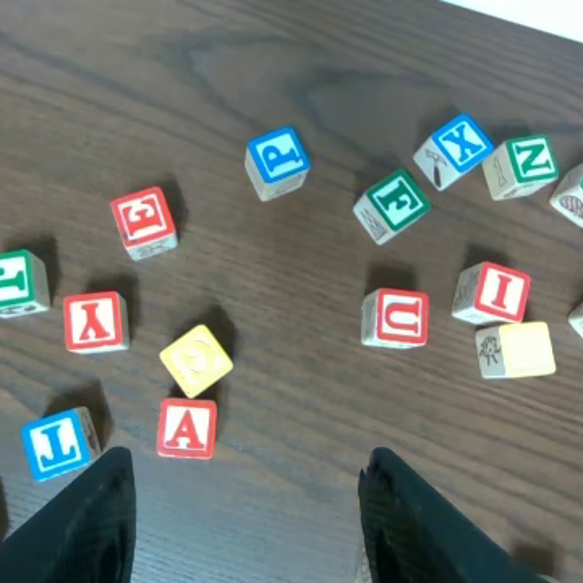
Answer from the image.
**Question:** Seen from the camera, does reaching the blue-lettered cube at (455, 151) from its left put the hand between the yellow cube at (196, 361) and the blue-lettered cube at (455, 151)?
**Answer:** yes

**Question:** If the image is rotated 180 degrees, which side of the blue-lettered cube at (455, 151) does the yellow cube at (196, 361) end up on: right or left?
**Answer:** right

**Question:** Rotating the picture 90 degrees counterclockwise, which would sit farther right, the blue-lettered cube at (455, 151) or the yellow cube at (196, 361)?
**Answer:** the yellow cube

**Question:** Zoomed in at the top of this image and scrolling down, which of the blue-lettered cube at (455, 151) or the yellow cube at (196, 361) comes into view first?
**Answer:** the blue-lettered cube

